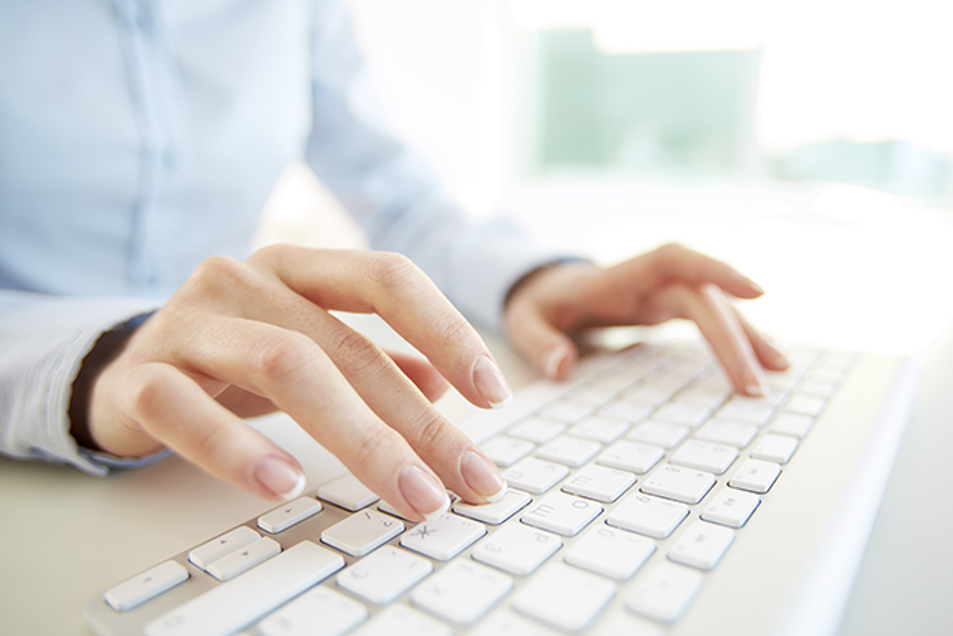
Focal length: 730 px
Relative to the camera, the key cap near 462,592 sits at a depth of 12.4 centimeters.
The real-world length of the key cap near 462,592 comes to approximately 1.7 centimeters.
